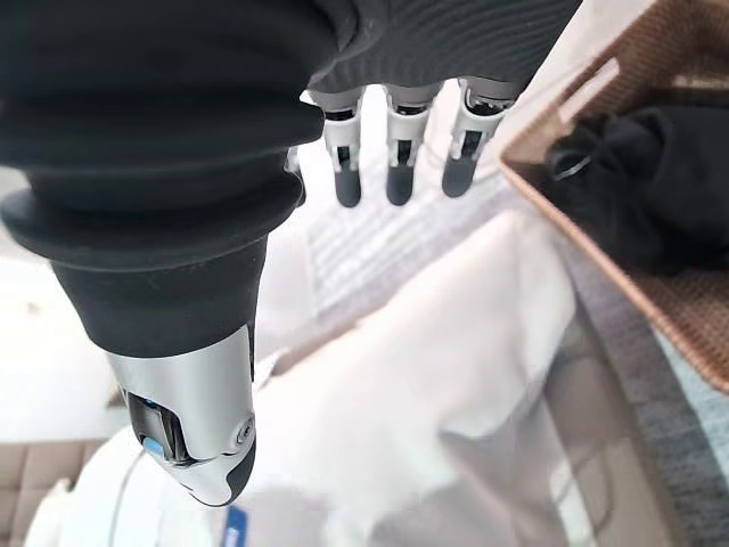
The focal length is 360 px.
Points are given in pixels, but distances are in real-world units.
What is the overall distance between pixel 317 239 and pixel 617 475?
1.135 meters

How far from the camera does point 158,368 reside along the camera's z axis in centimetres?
6.1

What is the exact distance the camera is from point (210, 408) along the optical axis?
0.220 feet

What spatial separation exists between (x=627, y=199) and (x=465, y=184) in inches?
12.44

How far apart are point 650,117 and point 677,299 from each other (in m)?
0.204

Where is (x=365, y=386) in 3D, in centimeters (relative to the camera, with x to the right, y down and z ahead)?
(1.7, 10.5, 38.9)

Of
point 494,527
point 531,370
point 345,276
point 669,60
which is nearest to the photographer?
point 494,527

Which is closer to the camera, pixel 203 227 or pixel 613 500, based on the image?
pixel 203 227

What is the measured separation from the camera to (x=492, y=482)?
32.0cm

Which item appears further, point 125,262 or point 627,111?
point 627,111

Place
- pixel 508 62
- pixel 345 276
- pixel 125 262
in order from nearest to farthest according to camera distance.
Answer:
pixel 125 262 < pixel 508 62 < pixel 345 276

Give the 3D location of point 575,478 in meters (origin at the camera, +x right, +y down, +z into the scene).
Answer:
(0.219, 0.181, 0.346)

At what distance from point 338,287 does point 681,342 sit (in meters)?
0.904

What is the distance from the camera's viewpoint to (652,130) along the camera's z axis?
38.9 centimetres

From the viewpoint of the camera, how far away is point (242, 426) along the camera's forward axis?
0.242 ft

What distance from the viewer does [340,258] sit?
1.190 metres

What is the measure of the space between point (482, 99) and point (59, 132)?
0.127 meters

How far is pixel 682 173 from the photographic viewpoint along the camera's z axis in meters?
0.356

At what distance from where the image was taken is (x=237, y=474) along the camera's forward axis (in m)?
0.077

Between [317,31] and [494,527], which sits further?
[494,527]

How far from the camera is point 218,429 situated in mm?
69

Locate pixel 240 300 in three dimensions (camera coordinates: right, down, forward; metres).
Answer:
(-0.020, 0.002, 0.065)

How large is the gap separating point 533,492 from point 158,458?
14.81 inches
